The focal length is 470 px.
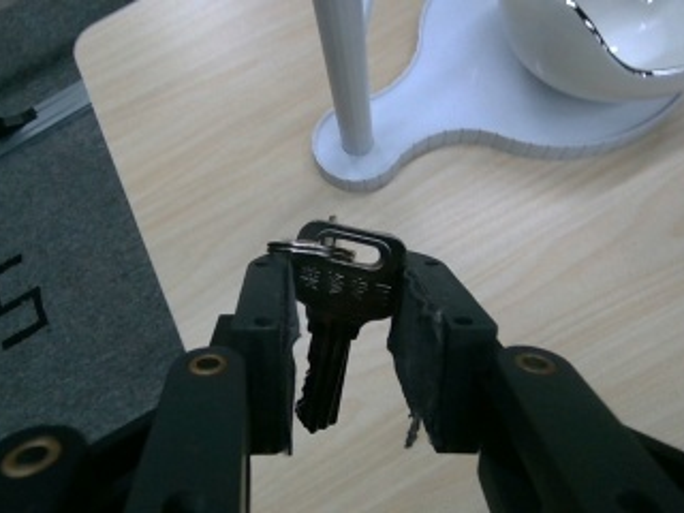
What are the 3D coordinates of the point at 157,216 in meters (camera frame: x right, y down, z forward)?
(-0.127, -0.027, 0.310)

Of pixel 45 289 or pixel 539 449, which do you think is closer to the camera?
pixel 539 449

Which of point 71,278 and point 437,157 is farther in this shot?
point 71,278

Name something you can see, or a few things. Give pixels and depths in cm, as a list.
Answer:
- key (338, 311): 10.9 cm

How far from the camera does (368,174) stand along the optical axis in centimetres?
28.9

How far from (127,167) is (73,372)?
79.0 centimetres

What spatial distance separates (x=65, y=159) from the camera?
1.079 m

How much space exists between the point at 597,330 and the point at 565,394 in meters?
0.230

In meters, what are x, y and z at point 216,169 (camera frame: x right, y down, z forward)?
(-0.087, -0.060, 0.315)

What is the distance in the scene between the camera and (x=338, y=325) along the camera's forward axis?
0.110 m

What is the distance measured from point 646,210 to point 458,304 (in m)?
0.255

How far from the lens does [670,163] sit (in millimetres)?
289

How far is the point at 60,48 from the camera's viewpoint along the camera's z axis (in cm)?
119.0

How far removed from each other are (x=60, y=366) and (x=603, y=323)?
3.325 feet

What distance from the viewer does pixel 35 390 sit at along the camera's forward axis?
3.024ft

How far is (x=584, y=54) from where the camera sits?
228 millimetres

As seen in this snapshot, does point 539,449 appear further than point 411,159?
No

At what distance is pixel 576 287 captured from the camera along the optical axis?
27.4 centimetres
